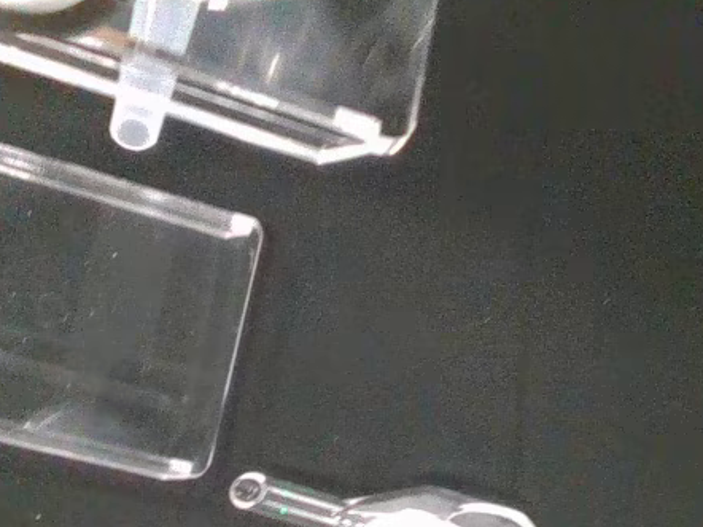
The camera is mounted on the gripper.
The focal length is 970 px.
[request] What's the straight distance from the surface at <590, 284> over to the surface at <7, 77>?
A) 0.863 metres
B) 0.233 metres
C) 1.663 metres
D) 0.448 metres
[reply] B)
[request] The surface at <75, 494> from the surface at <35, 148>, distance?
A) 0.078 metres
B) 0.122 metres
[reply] B)
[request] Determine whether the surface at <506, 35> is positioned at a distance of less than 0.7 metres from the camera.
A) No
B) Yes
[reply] B)
